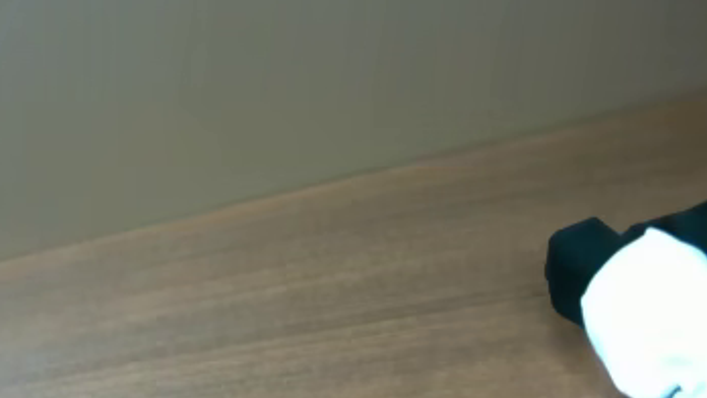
A string stretched from point (59, 277) to point (634, 108) would measure 54.9 cm.
Point (246, 37) lies at a distance from point (356, 334) of about 28.7 cm.
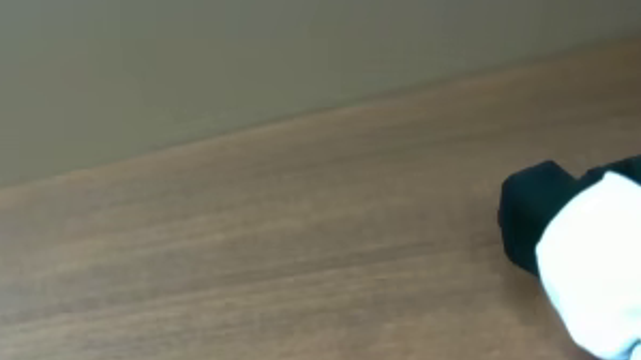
A string stretched from point (620, 213) to point (620, 288) would measure 4.2 cm.
Point (547, 24) lies at a distance from point (316, 131) of about 20.6 cm.
